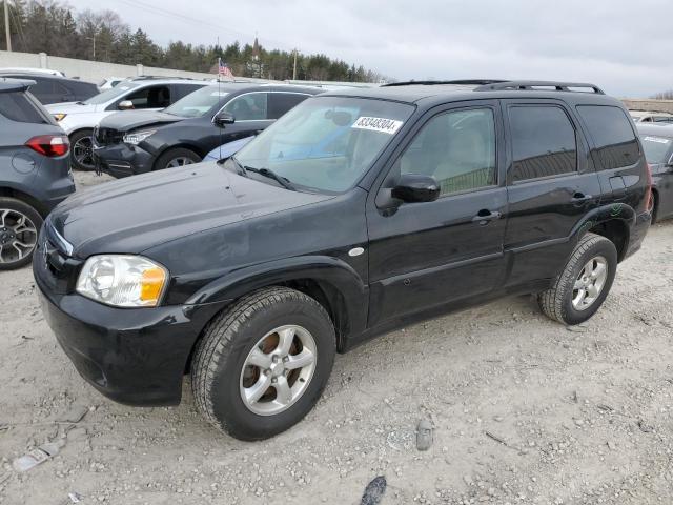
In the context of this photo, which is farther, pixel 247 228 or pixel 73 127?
pixel 73 127

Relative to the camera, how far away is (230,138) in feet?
25.6

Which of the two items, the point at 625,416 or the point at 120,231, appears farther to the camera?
the point at 625,416

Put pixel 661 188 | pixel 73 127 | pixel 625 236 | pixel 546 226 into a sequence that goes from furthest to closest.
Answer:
1. pixel 73 127
2. pixel 661 188
3. pixel 625 236
4. pixel 546 226

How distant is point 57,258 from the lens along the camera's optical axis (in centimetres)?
259

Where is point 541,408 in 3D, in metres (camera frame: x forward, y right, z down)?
(3.18, 1.23, 0.94)

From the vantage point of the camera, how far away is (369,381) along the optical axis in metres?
3.36

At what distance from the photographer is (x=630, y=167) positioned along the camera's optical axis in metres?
4.27

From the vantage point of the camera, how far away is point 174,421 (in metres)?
2.90

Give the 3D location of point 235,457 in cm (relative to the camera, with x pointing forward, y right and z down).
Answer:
(264, -51, 102)

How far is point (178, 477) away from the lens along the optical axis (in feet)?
8.19

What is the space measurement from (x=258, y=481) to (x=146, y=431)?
0.72m

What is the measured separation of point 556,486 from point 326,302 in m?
1.45

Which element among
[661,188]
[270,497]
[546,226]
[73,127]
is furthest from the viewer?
[73,127]

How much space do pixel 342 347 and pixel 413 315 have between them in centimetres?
51

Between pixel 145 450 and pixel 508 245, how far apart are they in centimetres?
250

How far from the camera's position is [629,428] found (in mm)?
3033

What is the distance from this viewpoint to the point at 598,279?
4.33 metres

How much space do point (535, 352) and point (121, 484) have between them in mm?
2853

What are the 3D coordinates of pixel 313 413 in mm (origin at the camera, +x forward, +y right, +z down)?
(3010, -129, 920)

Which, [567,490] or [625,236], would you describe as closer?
[567,490]

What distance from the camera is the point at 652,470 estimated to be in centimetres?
270

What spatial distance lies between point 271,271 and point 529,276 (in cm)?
213
